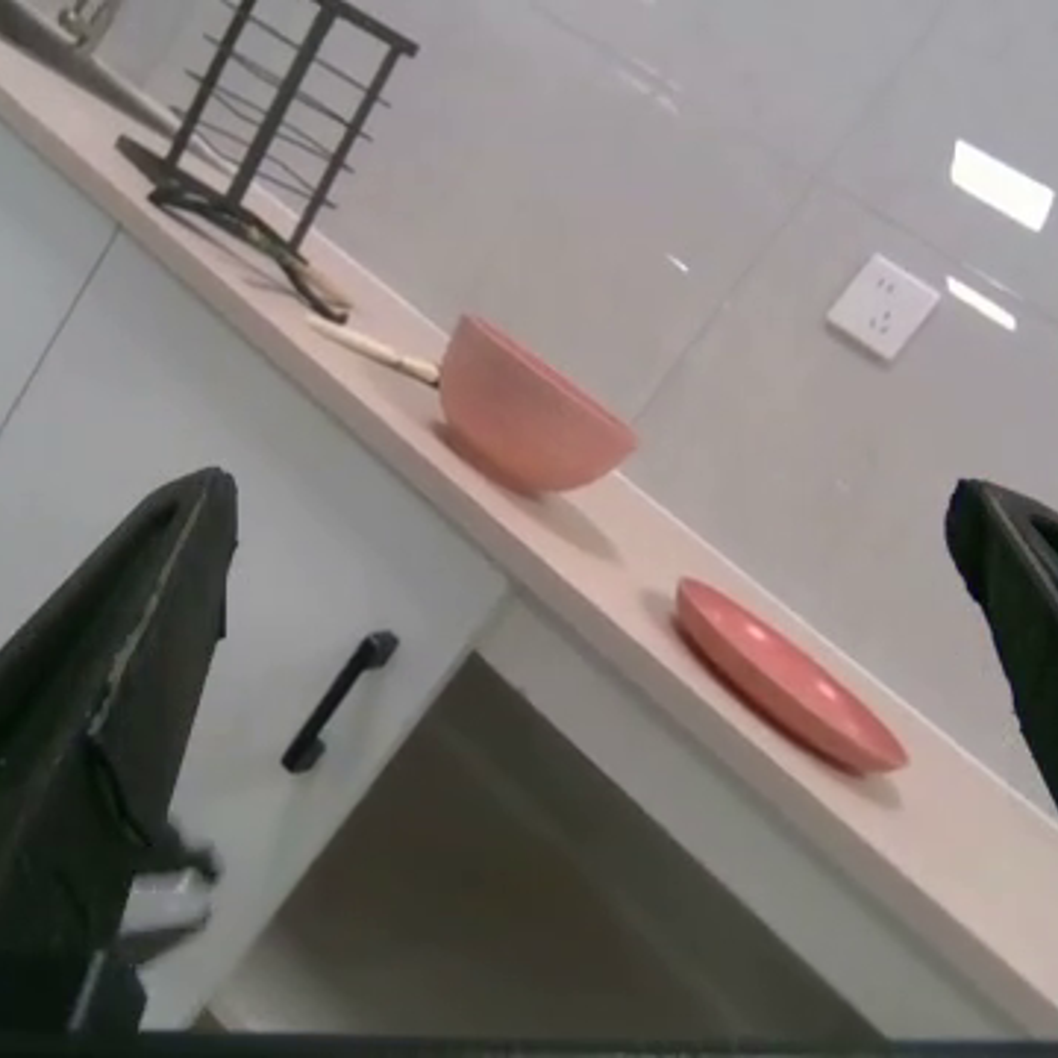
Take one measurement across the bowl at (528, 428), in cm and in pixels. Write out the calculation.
True size ≈ 12.2 cm
Opposite edges: (442, 364), (595, 477)
Size in pixels = √((595 − 442)² + (477 − 364)²) = 190 px
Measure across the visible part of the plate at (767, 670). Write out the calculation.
True size ≈ 15.5 cm
Opposite edges: (676, 597), (889, 768)
Size in pixels = √((889 − 676)² + (768 − 597)²) = 273 px
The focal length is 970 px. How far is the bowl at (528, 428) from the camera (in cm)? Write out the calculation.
Depth = focal length × true size / size in pixels = 970 × 12.2 / 190 = 62.3 cm
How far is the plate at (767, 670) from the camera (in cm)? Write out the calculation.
Depth = focal length × true size / size in pixels = 970 × 15.5 / 273 = 55.1 cm
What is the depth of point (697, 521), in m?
1.094
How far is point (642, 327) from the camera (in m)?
1.137
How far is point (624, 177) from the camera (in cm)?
115.7
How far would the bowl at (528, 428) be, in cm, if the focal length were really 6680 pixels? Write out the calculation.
Depth = focal length × true size / size in pixels = 6680 × 12.2 / 190 = 428.9 cm
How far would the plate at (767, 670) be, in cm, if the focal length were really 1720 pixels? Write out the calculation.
Depth = focal length × true size / size in pixels = 1720 × 15.5 / 273 = 97.7 cm
